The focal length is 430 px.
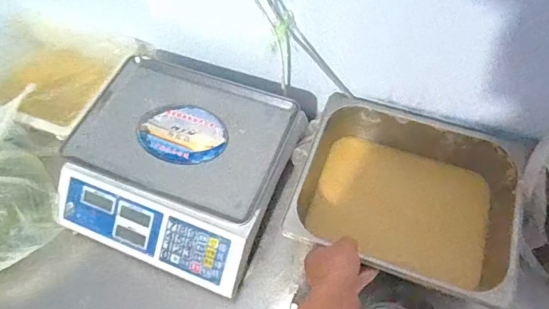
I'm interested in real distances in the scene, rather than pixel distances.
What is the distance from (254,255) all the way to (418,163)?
0.322 m

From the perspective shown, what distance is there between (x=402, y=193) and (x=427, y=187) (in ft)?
0.141

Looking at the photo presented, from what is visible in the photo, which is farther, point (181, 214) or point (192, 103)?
point (192, 103)

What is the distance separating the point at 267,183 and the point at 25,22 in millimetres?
667

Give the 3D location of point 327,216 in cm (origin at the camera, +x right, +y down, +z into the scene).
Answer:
(9.0, 10.4, 73.2)

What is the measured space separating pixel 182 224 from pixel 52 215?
232mm

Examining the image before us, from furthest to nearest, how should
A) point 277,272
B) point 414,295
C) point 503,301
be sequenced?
1. point 277,272
2. point 414,295
3. point 503,301

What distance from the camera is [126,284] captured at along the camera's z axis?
0.696 m

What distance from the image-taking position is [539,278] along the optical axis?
2.159ft

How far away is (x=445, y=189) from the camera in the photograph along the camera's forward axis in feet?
2.367

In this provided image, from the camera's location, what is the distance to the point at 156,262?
26.89 inches

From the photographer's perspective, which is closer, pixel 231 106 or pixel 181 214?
pixel 181 214

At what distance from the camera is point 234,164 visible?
674 millimetres

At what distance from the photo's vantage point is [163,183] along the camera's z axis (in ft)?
2.188

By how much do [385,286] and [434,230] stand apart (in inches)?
5.57

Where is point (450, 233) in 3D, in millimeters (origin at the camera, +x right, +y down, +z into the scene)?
(289, 129, 707)

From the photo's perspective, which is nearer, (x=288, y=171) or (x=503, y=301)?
(x=503, y=301)

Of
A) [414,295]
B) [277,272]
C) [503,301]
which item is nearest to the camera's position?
[503,301]

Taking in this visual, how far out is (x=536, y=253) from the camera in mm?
659

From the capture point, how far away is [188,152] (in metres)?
0.692

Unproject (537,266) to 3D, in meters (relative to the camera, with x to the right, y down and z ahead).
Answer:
(0.402, 0.170, 0.659)

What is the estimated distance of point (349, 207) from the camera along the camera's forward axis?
2.428 feet

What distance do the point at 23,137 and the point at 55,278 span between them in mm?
289
